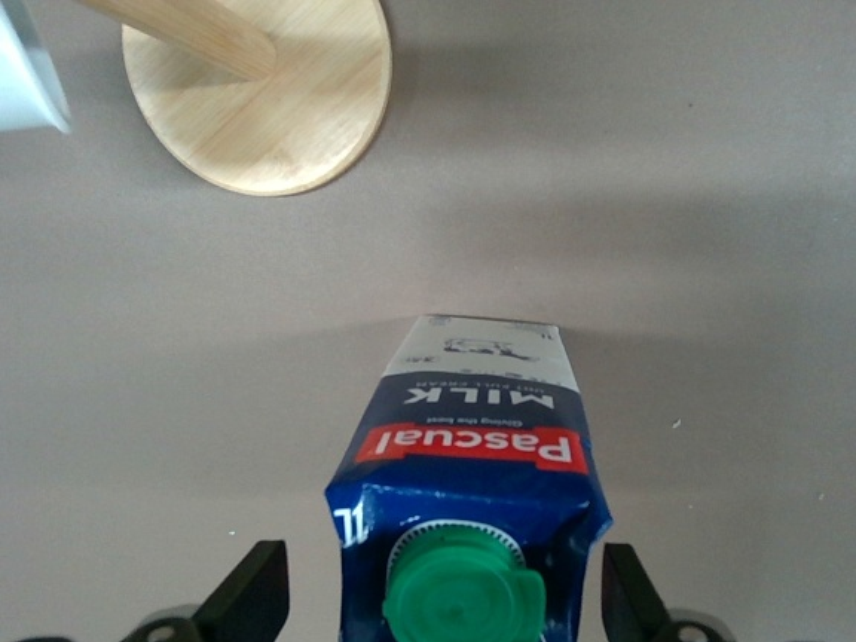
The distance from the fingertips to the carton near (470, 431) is 4.5 cm.
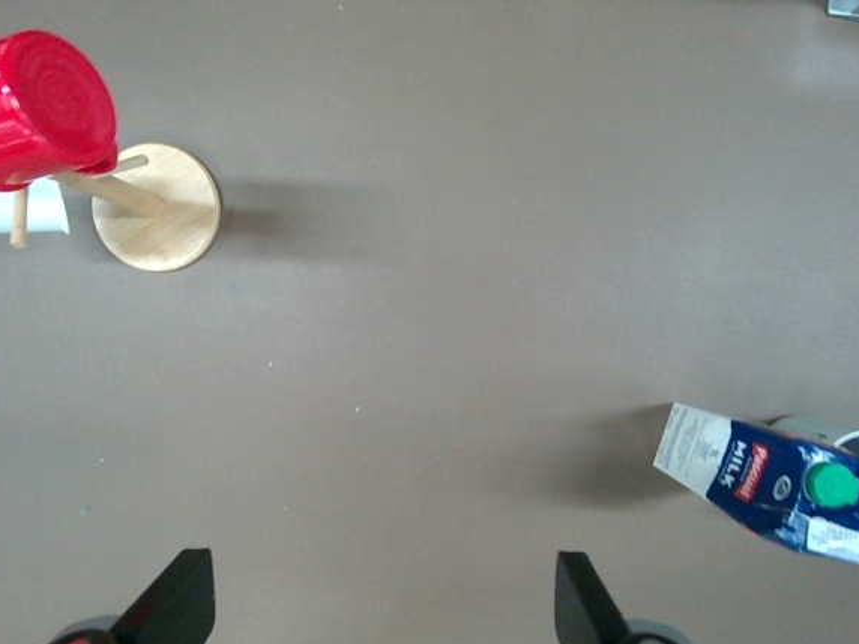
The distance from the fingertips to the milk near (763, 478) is 38.3 cm.
